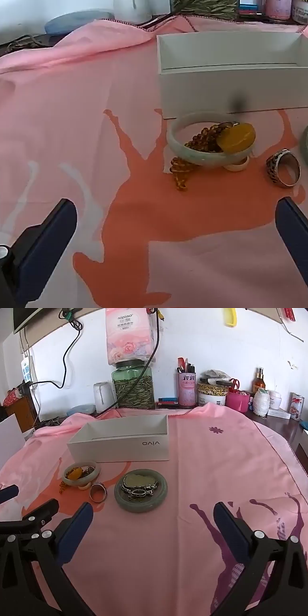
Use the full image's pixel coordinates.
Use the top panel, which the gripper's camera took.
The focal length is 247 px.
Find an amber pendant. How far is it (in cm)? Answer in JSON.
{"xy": [236, 137], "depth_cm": 16.0}
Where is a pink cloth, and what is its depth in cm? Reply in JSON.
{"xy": [56, 119], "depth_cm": 23.5}
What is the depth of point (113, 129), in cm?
21.8
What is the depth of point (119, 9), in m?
0.422
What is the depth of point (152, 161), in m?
0.189
